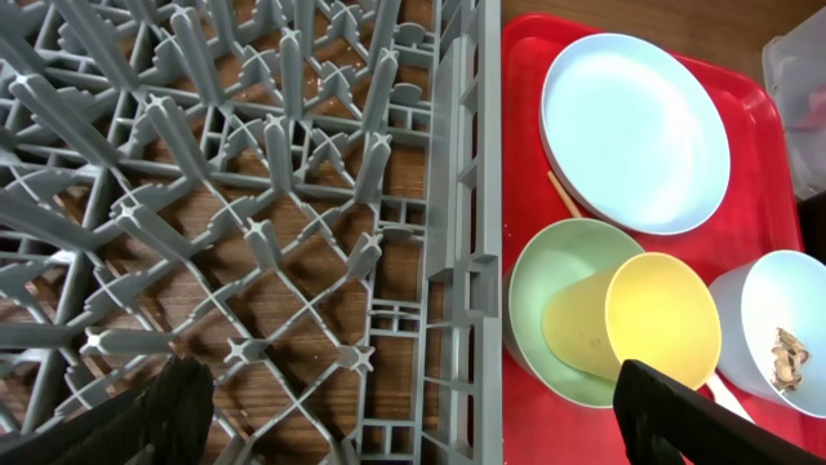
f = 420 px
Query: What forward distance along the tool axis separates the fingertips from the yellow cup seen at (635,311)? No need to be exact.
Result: approx. 0.15 m
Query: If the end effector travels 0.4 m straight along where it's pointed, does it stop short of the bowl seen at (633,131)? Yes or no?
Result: no
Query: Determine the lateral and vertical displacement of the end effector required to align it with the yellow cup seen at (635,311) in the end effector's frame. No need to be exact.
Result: right 0.14 m, down 0.09 m
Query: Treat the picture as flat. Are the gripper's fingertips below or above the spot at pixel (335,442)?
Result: above
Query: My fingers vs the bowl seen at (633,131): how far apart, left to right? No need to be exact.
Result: right 0.19 m
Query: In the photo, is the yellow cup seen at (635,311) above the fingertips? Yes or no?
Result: yes
